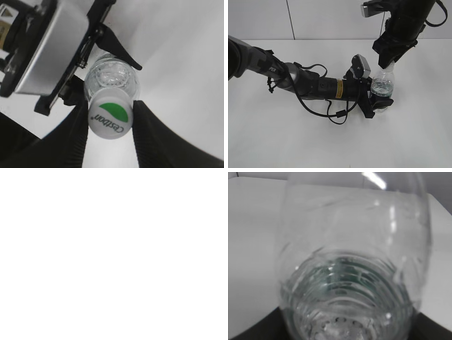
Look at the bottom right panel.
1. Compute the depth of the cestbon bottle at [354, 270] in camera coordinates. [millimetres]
203 mm
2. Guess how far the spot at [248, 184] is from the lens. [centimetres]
51.3 cm
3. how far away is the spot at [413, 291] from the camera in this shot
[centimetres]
20.9 cm
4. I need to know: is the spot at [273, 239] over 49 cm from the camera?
Nope
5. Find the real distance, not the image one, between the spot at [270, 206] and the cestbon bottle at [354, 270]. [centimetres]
28.5 cm
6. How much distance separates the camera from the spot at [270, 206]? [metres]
0.392 m
